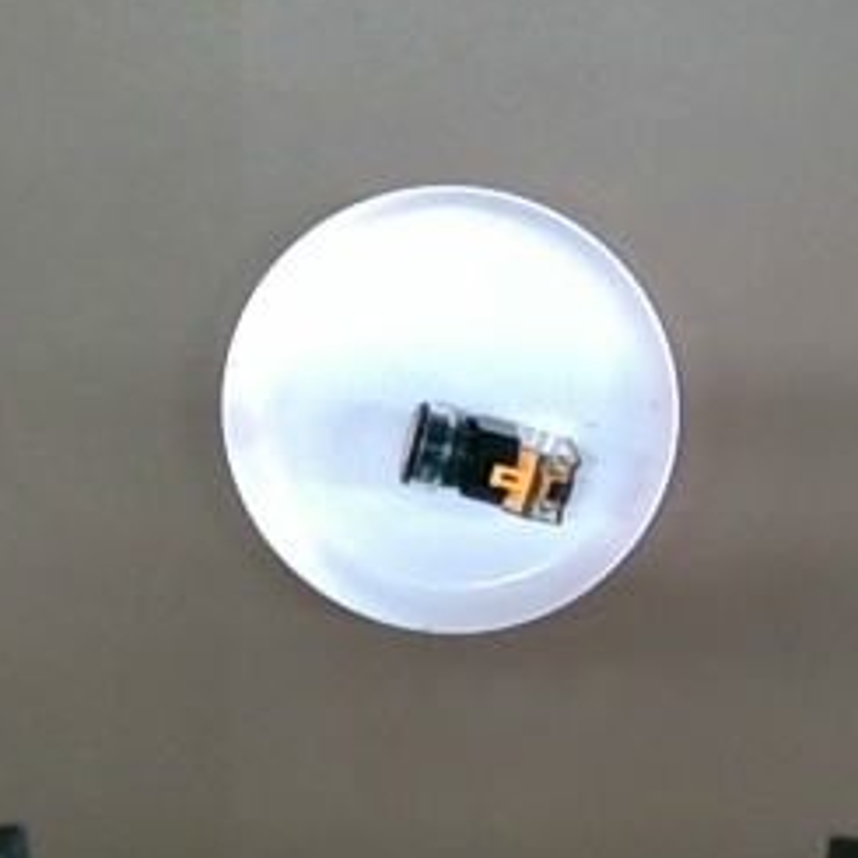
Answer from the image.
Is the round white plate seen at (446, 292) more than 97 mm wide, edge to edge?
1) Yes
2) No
1)

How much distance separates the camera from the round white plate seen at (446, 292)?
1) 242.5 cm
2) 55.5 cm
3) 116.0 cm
2)

